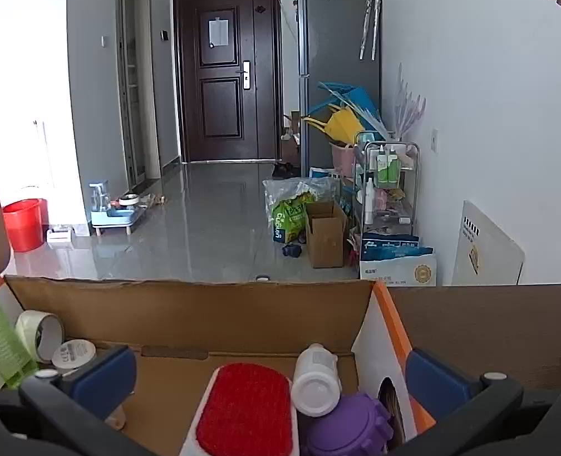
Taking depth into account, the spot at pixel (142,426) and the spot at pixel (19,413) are 21.2 cm apart.
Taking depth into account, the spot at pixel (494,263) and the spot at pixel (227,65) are 396.5 cm apart.
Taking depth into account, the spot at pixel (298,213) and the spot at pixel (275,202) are 23.7 cm apart.
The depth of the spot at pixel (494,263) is 103.7 cm.
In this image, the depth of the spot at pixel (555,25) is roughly 67.3 cm.
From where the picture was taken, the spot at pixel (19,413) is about 6.9 cm away.
